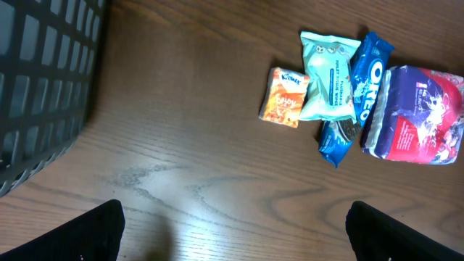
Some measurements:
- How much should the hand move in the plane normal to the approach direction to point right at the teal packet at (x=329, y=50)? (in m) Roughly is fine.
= 0.13 right and 0.03 up
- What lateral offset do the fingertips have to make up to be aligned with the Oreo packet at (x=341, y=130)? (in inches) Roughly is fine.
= 6 right
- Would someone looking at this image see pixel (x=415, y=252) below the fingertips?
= yes
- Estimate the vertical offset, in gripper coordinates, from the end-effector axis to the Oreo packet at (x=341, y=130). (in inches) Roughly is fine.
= 3 down
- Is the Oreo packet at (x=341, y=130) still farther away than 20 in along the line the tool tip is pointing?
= no
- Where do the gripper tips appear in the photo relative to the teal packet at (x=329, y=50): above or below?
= below
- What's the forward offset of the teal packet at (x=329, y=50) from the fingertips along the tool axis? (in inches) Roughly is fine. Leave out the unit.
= 10
